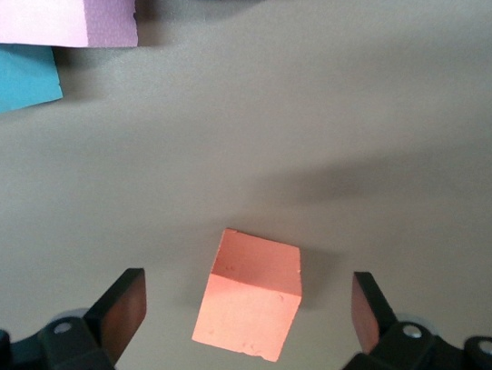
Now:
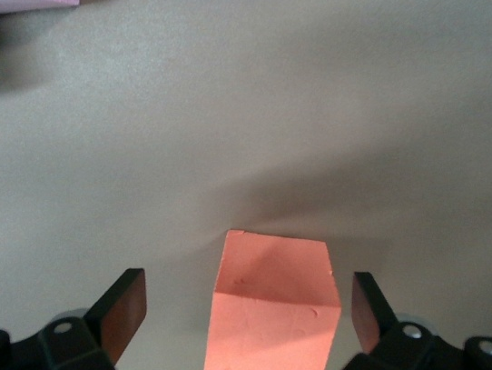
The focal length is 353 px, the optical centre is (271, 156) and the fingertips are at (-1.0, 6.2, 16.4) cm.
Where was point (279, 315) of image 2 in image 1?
[255, 297]
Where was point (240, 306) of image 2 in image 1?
[228, 287]
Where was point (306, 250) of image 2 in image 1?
[283, 251]
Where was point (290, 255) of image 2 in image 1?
[270, 254]
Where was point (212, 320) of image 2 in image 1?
[206, 294]
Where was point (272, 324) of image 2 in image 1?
[249, 303]
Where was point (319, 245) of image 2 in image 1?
[294, 249]
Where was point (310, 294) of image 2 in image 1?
[281, 284]
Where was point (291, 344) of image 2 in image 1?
[262, 319]
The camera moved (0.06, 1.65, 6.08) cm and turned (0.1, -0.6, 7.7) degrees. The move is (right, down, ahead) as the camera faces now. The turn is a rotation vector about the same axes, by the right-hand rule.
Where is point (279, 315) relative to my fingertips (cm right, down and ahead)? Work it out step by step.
Same point in image 1: (255, 297)
Lens distortion: small
With the camera's turn undone = (255, 297) rotated by (-0.1, 0.6, -7.7) degrees = (278, 298)
Disparity in y = 298 − 315 = -17 px
Pixels from centre = 298 − 156 = 142 px
Depth = (focal length × move down − pixels from centre × move ahead) / disparity = (353 × 1.65 − 142 × 6.08) / (-17) = (582.45 − 863.36) / (-17) = -280.91 / (-17) = 16.5 cm
Right of the camera = (x − centre x) × depth / focal length = (279 − 271) × 16.5 / 353 = 0.4 cm
Down from the camera = (y − centre y) × depth / focal length = (315 − 156) × 16.5 / 353 = 7.4 cm
Offset = (right, down, depth) − fingertips = (0.4, 7.4, 16.5) − (-1.0, 6.2, 16.4) = (1.4, 1.2, 0.1) cm
If I closed now, would that point be between the fingertips? maybe
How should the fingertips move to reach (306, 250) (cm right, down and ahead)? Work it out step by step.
Same point in image 1: (283, 251)
Lens distortion: small
With the camera's turn undone = (283, 251) rotated by (-0.1, 0.6, -7.7) degrees = (299, 249)
Disparity in x = 299 − 306 = -7 px, too small to triangulate
Depth by eye ≈ 20.8 cm
Right of the camera = (x − centre x) × depth / focal length = (306 − 271) × 20.8 / 353 = 2.1 cm
Down from the camera = (y − centre y) × depth / focal length = (250 − 156) × 20.8 / 353 = 5.5 cm
Offset = (right, down, depth) − fingertips = (2.1, 5.5, 20.8) − (-1.0, 6.2, 16.4) = (3.1, -0.7, 4.4) cm
If I closed now, would that point be between the fingertips? no
